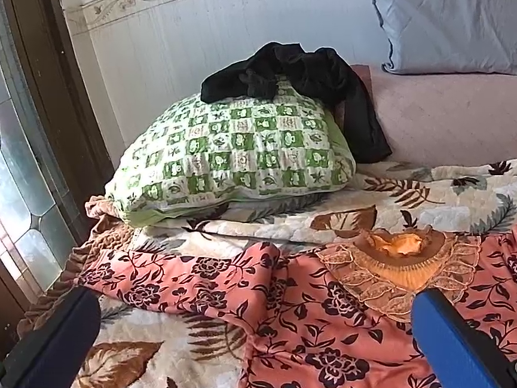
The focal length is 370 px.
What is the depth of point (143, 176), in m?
0.734
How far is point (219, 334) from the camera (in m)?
0.506
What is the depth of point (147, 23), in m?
1.096
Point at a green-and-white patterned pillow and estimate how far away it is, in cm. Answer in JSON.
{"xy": [202, 155], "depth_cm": 72.3}
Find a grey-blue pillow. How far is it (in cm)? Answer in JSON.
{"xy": [458, 7], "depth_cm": 72.6}
